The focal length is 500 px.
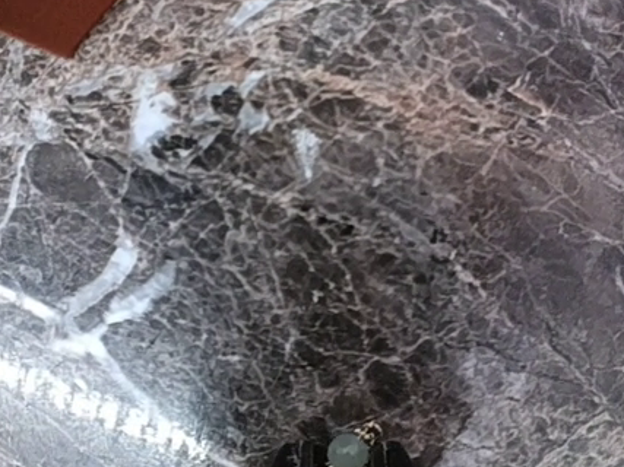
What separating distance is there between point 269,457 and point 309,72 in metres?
0.078

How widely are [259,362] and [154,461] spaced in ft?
0.116

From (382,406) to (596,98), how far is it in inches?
3.01

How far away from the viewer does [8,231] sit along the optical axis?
0.094 meters

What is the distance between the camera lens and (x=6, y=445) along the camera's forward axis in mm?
101

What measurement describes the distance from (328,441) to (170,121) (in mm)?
71

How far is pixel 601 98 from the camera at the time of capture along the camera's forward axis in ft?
0.287

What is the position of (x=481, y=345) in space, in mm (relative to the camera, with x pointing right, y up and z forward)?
(33, -23, 94)

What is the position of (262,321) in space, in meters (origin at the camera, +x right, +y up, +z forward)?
(-0.010, -0.017, 0.095)

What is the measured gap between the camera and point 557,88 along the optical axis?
8.8cm

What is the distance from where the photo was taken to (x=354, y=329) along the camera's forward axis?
9.4 cm

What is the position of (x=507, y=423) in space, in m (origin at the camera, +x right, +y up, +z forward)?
(0.041, -0.041, 0.096)

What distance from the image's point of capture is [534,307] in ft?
0.305

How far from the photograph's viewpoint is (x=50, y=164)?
0.303 ft

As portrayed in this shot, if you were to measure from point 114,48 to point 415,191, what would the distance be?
0.065m

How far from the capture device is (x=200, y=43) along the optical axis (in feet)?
0.291

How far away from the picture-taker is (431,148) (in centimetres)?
9.0

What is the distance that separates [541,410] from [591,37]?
0.262ft
